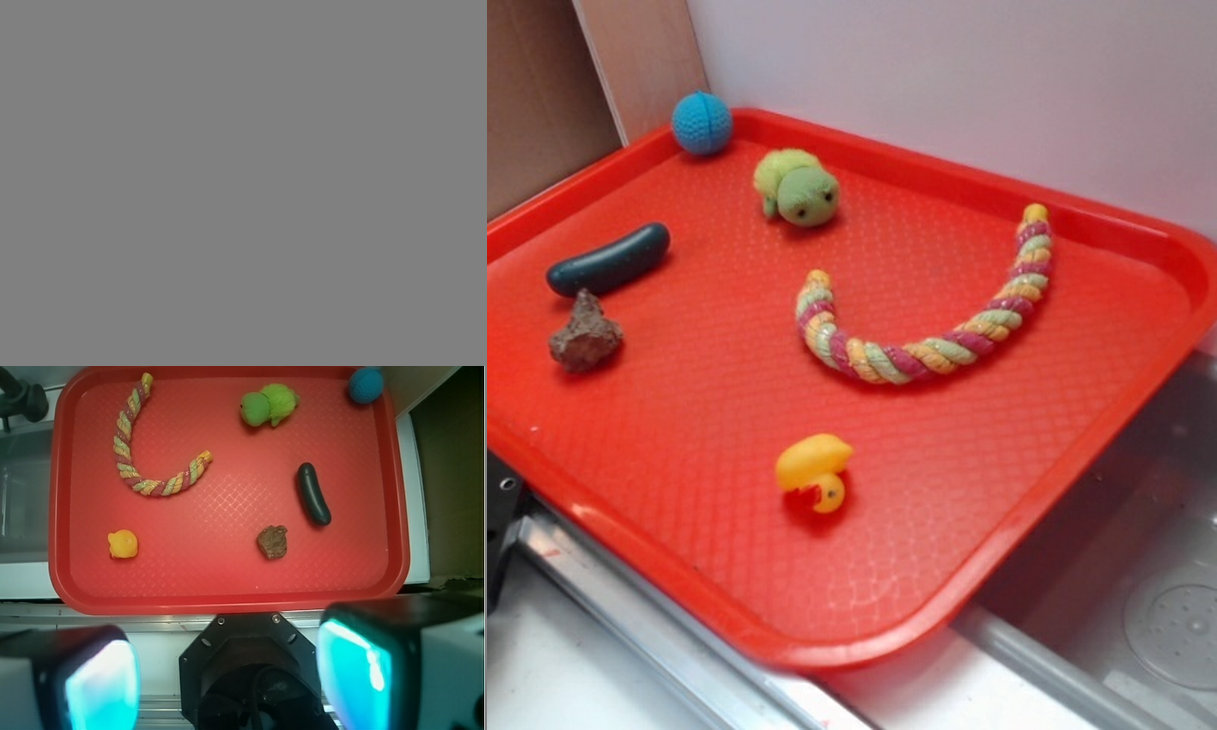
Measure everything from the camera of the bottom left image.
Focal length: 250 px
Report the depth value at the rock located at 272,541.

Close to 251 mm.

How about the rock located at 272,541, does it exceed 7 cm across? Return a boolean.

false

